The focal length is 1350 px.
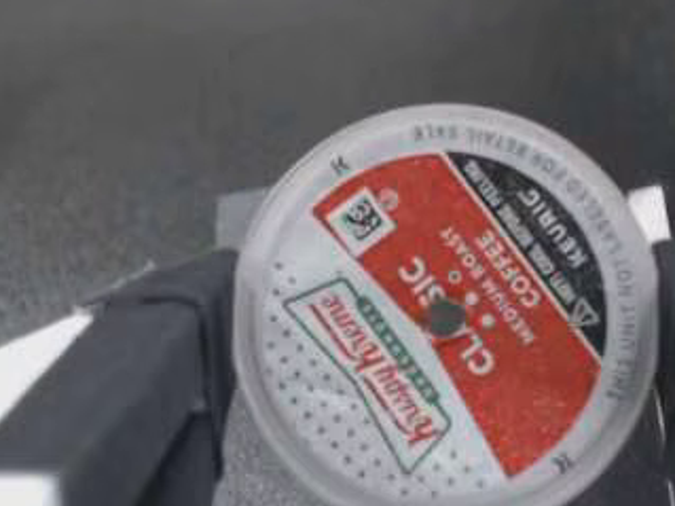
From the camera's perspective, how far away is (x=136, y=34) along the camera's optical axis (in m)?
0.41

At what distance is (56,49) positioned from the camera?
421 millimetres

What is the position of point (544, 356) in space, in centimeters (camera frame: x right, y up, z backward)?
(1.8, -0.9, -11.5)

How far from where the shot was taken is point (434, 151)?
11.9cm

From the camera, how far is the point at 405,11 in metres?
0.39

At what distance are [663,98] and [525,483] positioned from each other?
254 mm

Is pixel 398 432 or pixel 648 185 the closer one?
pixel 398 432

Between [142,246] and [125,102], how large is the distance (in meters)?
0.05

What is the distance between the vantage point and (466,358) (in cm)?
11.6

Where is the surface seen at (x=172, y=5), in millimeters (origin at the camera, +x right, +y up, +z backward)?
(-50, 76, -418)

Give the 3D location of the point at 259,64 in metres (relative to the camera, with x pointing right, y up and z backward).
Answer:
(-0.023, 0.055, -0.395)

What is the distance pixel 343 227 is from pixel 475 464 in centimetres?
2.4

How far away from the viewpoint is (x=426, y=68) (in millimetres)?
377

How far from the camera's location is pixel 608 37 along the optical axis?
1.202ft

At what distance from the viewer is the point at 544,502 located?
11.3cm

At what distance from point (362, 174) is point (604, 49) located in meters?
0.26

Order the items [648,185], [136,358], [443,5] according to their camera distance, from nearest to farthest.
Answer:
1. [136,358]
2. [648,185]
3. [443,5]

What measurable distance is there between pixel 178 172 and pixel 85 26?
72mm

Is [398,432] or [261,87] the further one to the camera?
[261,87]

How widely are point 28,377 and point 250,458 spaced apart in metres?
0.24

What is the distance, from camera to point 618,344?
0.11 metres

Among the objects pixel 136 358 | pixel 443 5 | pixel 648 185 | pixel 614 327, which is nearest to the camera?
pixel 136 358

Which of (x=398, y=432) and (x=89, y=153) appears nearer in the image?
(x=398, y=432)
